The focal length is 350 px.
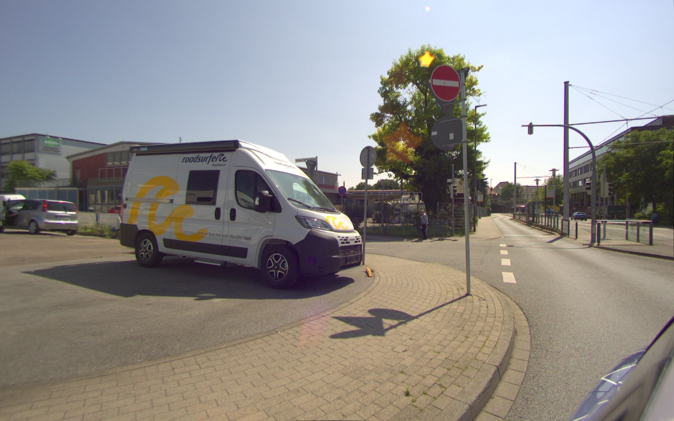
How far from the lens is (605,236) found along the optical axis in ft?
66.2

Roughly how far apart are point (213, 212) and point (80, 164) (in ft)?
161

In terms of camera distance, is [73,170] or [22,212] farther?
[73,170]

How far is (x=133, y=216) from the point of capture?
7.68 metres

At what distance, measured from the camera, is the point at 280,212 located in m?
5.99

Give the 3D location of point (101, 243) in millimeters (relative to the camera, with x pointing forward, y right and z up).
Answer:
(12324, -8181, -1251)

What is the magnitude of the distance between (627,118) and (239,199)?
27.0m

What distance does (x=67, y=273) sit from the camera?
636cm

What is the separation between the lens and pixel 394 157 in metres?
30.9

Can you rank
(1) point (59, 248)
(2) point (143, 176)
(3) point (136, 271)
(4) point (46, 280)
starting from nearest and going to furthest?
(4) point (46, 280)
(3) point (136, 271)
(2) point (143, 176)
(1) point (59, 248)

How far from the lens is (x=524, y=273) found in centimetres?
874

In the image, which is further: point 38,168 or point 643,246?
point 38,168

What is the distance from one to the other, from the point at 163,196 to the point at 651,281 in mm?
10887

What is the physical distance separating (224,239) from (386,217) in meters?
16.5

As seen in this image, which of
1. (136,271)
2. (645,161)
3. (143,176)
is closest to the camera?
(136,271)

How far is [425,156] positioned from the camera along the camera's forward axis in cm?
2933

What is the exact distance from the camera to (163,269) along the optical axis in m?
7.24

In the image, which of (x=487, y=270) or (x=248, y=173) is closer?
(x=248, y=173)

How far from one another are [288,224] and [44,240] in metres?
11.5

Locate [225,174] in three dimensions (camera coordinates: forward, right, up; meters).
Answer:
(6.60, -2.02, 0.59)

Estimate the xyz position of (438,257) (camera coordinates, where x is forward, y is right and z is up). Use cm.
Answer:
(1180, 361, -166)

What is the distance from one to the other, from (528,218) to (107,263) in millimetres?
47374

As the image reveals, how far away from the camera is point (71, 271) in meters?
6.67
